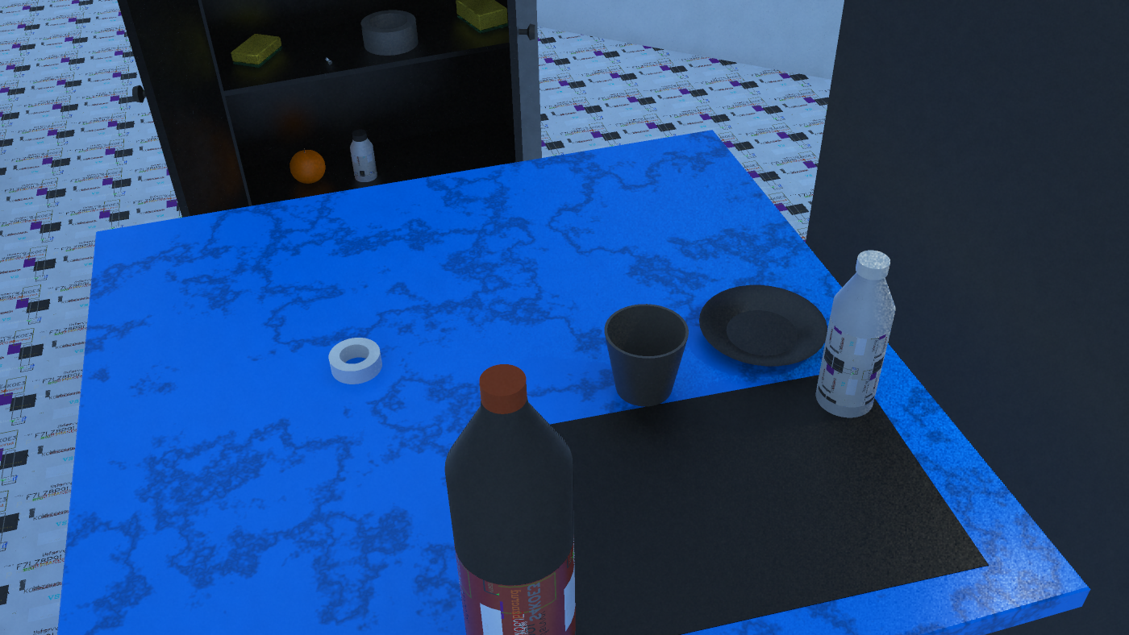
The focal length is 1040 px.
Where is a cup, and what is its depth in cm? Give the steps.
Position in the image: (645, 339)
Opposite edges: (625, 400), (654, 304)
Span in the image = sqrt((654 - 625)^2 + (400 - 304)^2) = 100 px
True span: about 10.5 cm
Distance from the camera = focal length * true span / span in the image = 1040 * 10.5 / 100 = 109.2 cm
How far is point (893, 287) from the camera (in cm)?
149.9
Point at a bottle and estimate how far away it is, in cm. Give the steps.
Position in the image: (856, 339)
Opposite edges: (828, 327), (888, 340)
Span in the image = sqrt((888 - 828)^2 + (340 - 327)^2) = 61 px
True span: about 5.8 cm
Distance from the camera = focal length * true span / span in the image = 1040 * 5.8 / 61 = 98.9 cm
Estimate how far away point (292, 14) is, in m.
2.139
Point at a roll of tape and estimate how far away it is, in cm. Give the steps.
Position in the image: (358, 369)
Opposite edges: (331, 365), (380, 355)
Span in the image = sqrt((380 - 331)^2 + (365 - 355)^2) = 50 px
True span: about 5.3 cm
Distance from the camera = focal length * true span / span in the image = 1040 * 5.3 / 50 = 110.2 cm
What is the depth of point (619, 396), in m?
1.098
